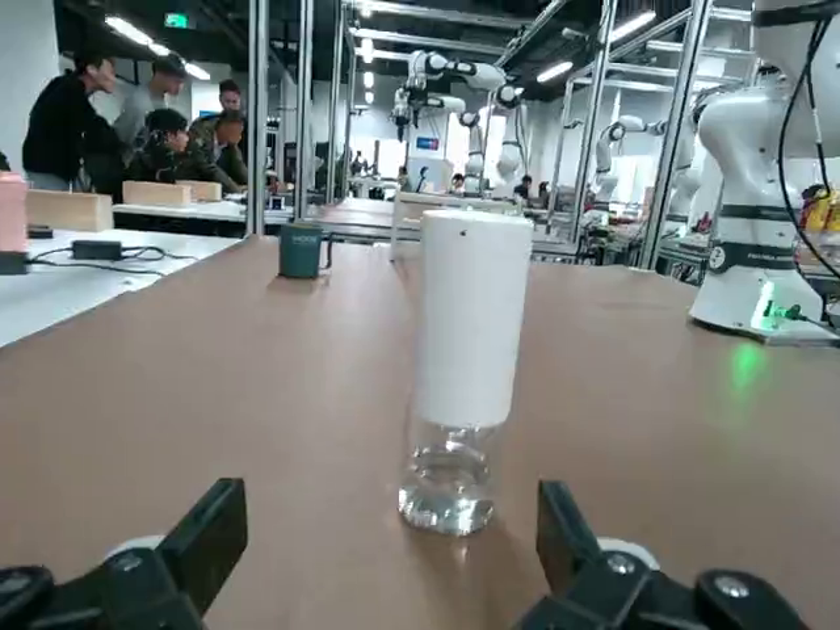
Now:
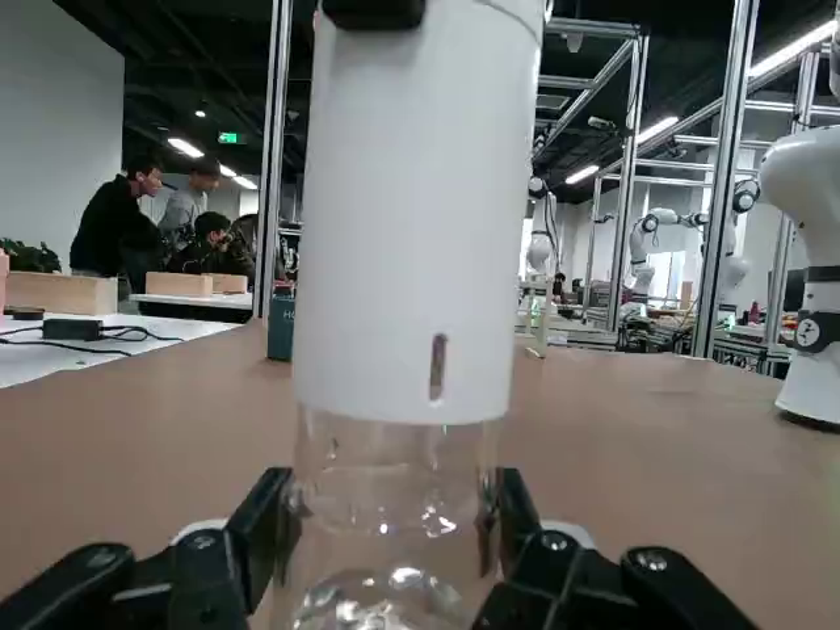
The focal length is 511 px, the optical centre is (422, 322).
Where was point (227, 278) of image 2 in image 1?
[203, 187]
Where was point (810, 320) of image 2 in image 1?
[720, 248]
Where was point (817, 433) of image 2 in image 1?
[712, 335]
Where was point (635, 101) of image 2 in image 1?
[608, 14]
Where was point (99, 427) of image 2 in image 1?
[189, 338]
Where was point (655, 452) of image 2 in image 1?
[592, 350]
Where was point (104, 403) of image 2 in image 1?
[177, 320]
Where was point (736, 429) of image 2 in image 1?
[655, 333]
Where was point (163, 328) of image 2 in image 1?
[171, 246]
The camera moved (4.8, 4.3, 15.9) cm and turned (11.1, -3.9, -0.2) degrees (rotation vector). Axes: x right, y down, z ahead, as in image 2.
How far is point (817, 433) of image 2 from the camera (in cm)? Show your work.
Same point in image 1: (712, 335)
Lens distortion: small
Without the rotation = (712, 335) rotated by (-11.1, 3.9, 0.2) degrees = (768, 440)
Shift in x = 768 - 817 = -49 px
Pixels from centre = 768 - 422 = 346 px
Depth = (focal length · move right - pixels from centre · move ahead) / shift = (511 · 4.8 - 346 · 15.9) / (-49) = (2452.8 - 5501.4) / (-49) = -3048.6 / (-49) = 62.2 cm
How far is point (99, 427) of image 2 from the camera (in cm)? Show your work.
Same point in image 1: (189, 338)
Lens distortion: small
Without the rotation = (189, 338) rotated by (-11.1, 3.9, 0.2) degrees = (225, 436)
Shift in x = 225 - 99 = 126 px
Pixels from centre = 225 - 422 = -197 px
Depth = (focal length · move right - pixels from centre · move ahead) / shift = (511 · 4.8 - (-197) · 15.9) / 126 = (2452.8 - (-3132.3)) / 126 = 5585.1 / 126 = 44.3 cm
